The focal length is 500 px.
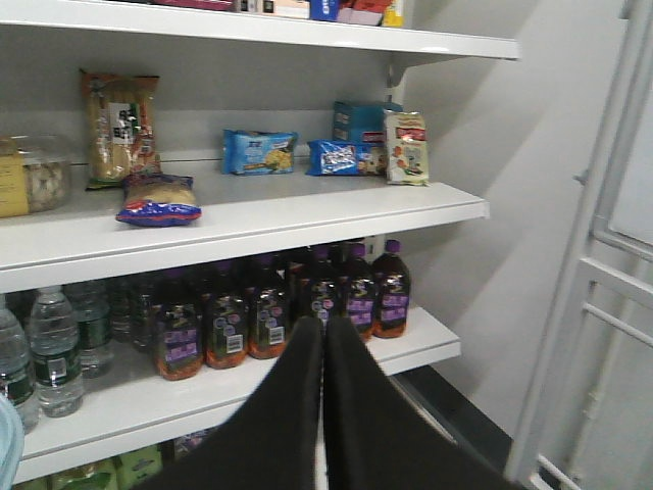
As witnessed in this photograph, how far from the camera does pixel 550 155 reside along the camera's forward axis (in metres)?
1.048

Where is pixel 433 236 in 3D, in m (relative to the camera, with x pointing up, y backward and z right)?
(-0.020, -1.416, 0.304)

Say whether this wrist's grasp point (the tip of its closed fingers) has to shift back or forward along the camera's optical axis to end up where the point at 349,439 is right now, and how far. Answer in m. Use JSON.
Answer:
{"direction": "back", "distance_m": 0.050}

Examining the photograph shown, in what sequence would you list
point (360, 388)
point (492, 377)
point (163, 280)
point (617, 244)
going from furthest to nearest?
point (492, 377)
point (163, 280)
point (617, 244)
point (360, 388)

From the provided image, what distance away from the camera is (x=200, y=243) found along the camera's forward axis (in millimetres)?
714

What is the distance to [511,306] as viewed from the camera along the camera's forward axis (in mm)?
1206

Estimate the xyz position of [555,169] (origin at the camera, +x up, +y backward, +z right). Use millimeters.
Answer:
(122, -1041, 475)

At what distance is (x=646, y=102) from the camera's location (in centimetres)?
58.1

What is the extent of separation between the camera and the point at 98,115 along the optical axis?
87.1cm

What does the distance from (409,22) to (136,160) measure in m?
0.840

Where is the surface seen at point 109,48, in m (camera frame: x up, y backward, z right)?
(0.321, -0.899, -0.382)

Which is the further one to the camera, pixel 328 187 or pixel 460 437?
pixel 460 437

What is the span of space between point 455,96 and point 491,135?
0.499 feet

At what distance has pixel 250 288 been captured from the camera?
0.921 metres

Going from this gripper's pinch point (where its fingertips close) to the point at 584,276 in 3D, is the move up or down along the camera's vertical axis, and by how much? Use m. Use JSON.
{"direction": "down", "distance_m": 0.032}

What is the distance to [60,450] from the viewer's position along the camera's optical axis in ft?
2.399

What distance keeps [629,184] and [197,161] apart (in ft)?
2.543

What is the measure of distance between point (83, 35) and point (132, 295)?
0.465 meters

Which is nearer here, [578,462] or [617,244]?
[617,244]

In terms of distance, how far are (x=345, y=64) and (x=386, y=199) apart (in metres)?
0.377

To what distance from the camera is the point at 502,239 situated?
3.961 feet

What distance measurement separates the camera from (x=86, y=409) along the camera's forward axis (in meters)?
0.803

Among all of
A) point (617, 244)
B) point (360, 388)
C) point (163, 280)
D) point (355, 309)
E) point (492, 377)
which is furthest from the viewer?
point (492, 377)

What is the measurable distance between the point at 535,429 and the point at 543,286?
1.407 feet

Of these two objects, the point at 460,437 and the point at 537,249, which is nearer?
the point at 537,249

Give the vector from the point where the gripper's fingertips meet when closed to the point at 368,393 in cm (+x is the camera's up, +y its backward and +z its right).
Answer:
(0.3, 3.7, 0.7)

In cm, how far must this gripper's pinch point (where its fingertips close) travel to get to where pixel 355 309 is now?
88.7
